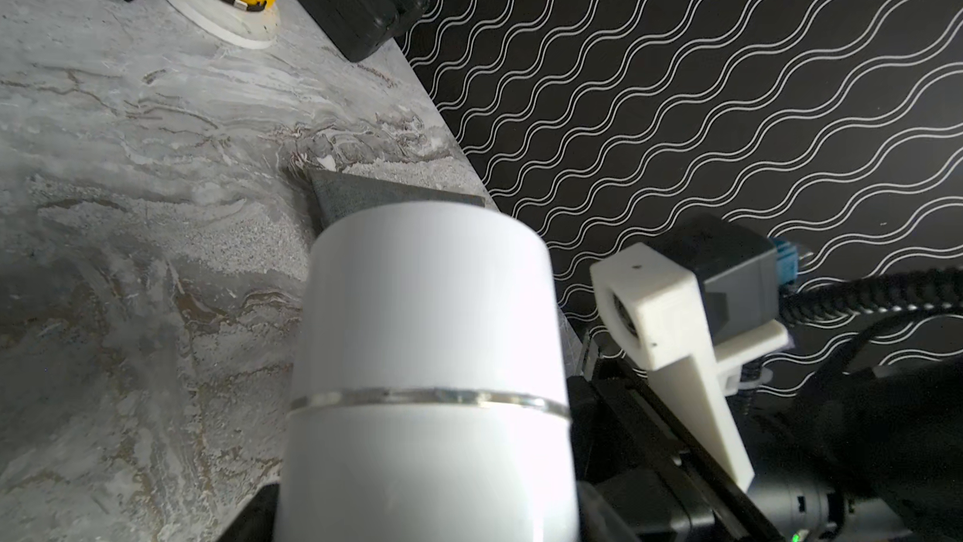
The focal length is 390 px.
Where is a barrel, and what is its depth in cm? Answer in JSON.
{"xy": [424, 382], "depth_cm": 6.9}
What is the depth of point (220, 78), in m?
0.331
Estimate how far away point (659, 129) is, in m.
0.540
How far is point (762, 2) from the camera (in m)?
0.452
